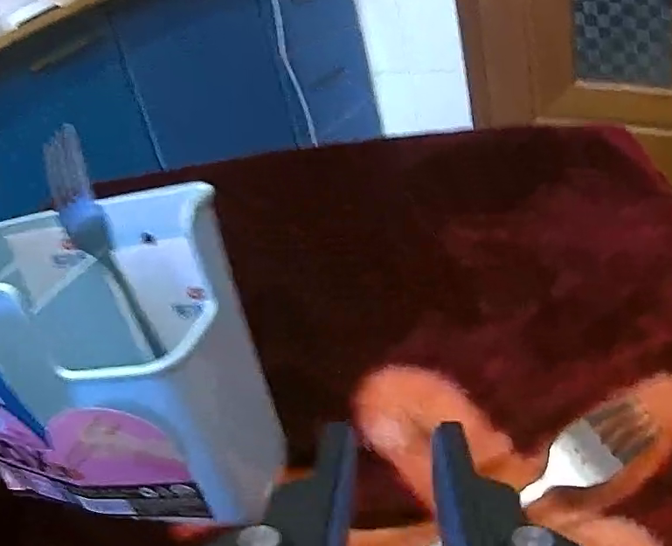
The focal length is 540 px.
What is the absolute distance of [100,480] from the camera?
18.0cm

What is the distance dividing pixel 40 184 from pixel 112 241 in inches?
26.48

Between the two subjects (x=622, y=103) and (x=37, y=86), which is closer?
(x=37, y=86)

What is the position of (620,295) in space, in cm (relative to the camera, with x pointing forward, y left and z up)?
(22.3, -13.1, -0.9)

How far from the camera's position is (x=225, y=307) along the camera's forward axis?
18.6 centimetres

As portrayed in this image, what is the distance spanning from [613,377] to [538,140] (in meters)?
0.229

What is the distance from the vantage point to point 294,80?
3.983ft

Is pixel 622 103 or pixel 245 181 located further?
pixel 622 103

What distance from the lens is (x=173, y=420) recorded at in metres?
0.165

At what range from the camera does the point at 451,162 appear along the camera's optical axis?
0.367 metres

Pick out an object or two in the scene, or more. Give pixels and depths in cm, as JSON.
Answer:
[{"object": "pale blue utensil holder", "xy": [179, 361], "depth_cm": 15.9}, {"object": "fork", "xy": [590, 448], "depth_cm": 17.2}, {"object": "red table cloth", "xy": [520, 238], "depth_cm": 27.7}]

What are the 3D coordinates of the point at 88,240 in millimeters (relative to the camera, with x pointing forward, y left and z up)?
(206, 103, 14)

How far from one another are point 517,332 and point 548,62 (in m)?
1.186

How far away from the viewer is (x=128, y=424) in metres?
0.161

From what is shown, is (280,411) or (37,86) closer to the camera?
(280,411)

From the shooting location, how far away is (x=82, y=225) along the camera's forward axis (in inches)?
8.01

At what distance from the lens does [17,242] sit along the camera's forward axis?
22.3 cm

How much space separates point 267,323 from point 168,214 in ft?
0.326
